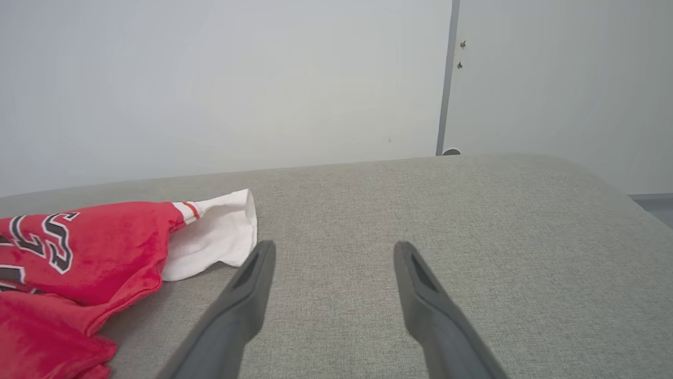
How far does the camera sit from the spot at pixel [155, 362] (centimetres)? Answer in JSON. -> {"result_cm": 19.7}
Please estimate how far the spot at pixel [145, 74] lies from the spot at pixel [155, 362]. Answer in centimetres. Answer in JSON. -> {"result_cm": 56.1}
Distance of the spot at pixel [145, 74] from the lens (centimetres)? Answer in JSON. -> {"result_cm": 57.9}
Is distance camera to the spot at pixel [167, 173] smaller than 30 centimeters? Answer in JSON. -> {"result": false}
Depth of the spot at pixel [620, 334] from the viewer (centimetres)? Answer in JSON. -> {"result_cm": 19.1}
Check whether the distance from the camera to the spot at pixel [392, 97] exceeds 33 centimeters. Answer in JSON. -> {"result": true}
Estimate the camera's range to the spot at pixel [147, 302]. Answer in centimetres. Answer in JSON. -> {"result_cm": 24.0}
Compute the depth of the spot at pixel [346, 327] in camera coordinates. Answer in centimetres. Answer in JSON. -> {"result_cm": 21.0}
